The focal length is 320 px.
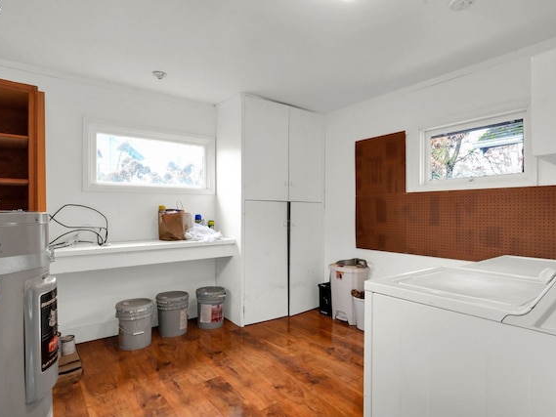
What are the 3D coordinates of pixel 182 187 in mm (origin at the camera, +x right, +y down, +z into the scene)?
(-1016, -217, 3336)

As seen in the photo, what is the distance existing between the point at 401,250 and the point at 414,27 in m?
1.91

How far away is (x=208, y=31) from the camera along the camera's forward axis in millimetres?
2069

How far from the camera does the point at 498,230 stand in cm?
250

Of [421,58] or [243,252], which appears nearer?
[421,58]

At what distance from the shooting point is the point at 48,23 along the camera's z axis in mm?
1931

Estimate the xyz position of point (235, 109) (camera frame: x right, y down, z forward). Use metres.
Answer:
(-0.43, -1.01, 3.23)

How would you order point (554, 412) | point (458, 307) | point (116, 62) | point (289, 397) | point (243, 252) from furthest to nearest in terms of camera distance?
point (243, 252) > point (116, 62) > point (289, 397) > point (458, 307) > point (554, 412)

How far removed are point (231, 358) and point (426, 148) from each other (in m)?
2.51

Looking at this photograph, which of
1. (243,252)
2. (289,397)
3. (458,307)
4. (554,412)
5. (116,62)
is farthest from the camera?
(243,252)

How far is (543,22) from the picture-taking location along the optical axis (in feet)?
6.64

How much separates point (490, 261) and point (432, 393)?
1282 millimetres

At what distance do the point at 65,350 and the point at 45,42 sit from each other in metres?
2.21

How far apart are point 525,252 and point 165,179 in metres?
3.17

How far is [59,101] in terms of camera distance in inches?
104

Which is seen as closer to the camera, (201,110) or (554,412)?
(554,412)

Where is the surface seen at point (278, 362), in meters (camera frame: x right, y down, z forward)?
(0.00, 1.18, 2.43)

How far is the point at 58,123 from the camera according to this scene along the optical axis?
2.66 metres

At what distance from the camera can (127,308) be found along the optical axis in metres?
2.59

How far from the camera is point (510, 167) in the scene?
2516 mm

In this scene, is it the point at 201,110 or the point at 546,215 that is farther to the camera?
the point at 201,110

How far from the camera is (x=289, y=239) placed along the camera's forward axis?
353 centimetres

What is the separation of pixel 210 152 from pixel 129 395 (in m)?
2.38
